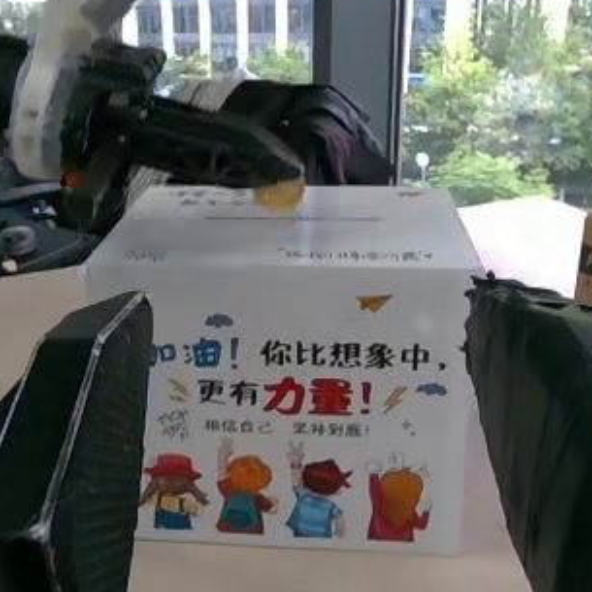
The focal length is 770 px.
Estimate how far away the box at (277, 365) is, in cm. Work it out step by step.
Real size ≈ 15.0 cm
Edges: (270, 543), (284, 212)
Size in the image = √((284 - 270)² + (543 - 212)²) = 331 px
Depth = focal length · real size / size in the image = 770 · 15.0 / 331 = 34.9 cm
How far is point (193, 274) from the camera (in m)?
0.320
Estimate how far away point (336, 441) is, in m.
0.332
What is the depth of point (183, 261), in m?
0.319
